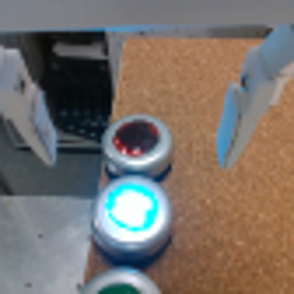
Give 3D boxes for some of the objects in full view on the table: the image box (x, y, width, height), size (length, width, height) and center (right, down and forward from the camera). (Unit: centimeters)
1. glowing blue push button: [94, 175, 78, 84]; [6.4, 6.1, 4.3]; [-1.1, 6.0, 31.0] cm

